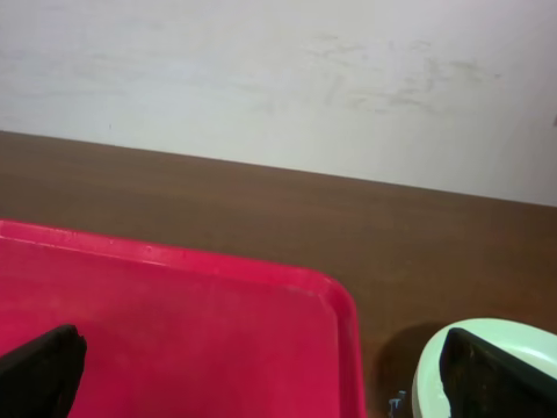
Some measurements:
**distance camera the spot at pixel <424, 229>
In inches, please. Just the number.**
20

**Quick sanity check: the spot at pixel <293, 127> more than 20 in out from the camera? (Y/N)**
Y

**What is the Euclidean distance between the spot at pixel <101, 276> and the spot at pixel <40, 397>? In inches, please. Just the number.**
12

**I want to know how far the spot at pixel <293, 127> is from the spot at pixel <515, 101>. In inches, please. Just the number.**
13

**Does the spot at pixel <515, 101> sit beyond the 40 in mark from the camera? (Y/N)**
N

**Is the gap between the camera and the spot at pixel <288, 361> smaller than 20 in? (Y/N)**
Y

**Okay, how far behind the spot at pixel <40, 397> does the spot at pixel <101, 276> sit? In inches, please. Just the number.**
11

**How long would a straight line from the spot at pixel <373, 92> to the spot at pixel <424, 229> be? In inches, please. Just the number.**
8

